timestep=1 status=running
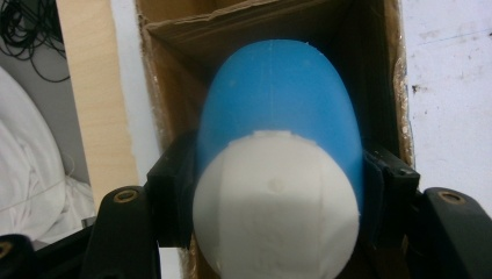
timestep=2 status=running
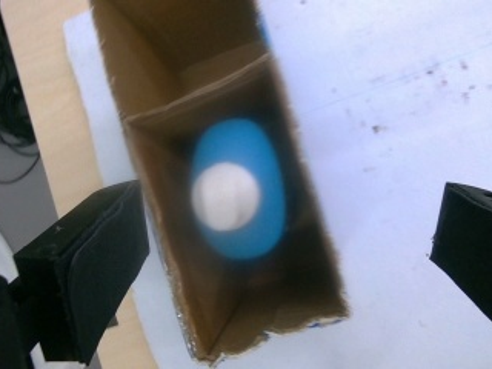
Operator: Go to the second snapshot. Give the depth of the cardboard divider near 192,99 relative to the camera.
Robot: That's 0.198 m.
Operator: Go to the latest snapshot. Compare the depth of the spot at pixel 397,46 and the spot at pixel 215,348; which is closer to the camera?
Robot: The spot at pixel 215,348 is in front.
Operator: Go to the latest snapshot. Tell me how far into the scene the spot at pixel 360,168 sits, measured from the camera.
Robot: I'd estimate 0.334 m.
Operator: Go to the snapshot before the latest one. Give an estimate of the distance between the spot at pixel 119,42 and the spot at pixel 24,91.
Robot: Around 1.185 m, point to point.
